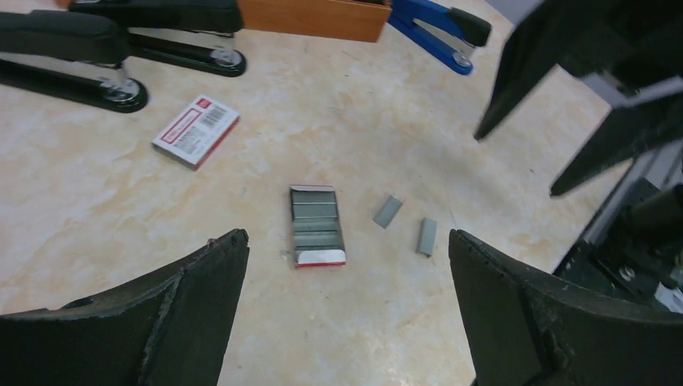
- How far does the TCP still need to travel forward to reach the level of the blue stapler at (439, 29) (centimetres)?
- The blue stapler at (439, 29) is 38.4 centimetres ahead.
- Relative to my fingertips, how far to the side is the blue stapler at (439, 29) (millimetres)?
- About 122 millimetres to the right, I think.
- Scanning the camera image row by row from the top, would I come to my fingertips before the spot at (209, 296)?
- Yes.
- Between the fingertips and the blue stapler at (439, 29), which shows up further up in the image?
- In the image, the blue stapler at (439, 29) appears further up.
